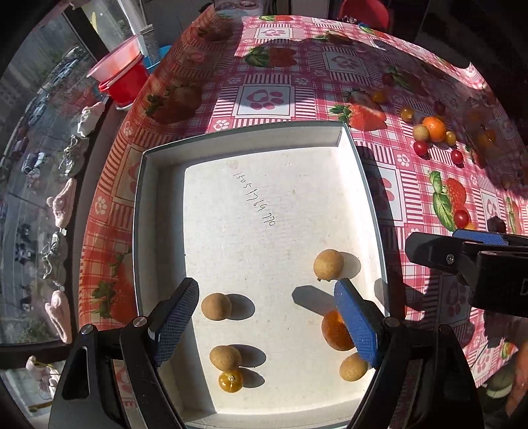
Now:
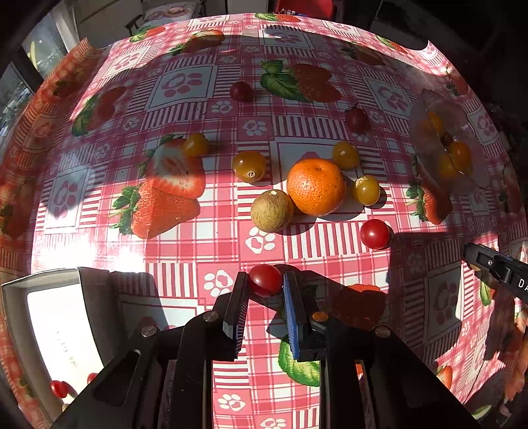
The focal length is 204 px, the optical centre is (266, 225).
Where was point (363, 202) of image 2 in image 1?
[449, 143]
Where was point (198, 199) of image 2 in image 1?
[385, 121]
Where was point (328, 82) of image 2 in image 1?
[421, 85]
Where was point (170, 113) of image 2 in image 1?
[349, 77]
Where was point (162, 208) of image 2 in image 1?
[367, 120]
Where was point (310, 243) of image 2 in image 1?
[434, 154]
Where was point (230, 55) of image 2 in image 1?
[364, 54]
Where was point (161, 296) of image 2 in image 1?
[376, 160]
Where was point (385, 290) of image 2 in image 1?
[464, 187]
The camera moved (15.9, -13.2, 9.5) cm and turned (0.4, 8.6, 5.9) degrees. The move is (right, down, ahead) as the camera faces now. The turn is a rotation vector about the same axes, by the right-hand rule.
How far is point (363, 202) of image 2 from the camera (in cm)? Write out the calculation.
Same point in image 1: (449, 143)
Lens distortion: too large to triangulate
Estimated depth ≈ 13.6 cm
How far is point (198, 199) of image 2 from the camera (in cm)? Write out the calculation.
Same point in image 1: (385, 121)
Lens distortion: too large to triangulate
Estimated depth ≈ 14.0 cm
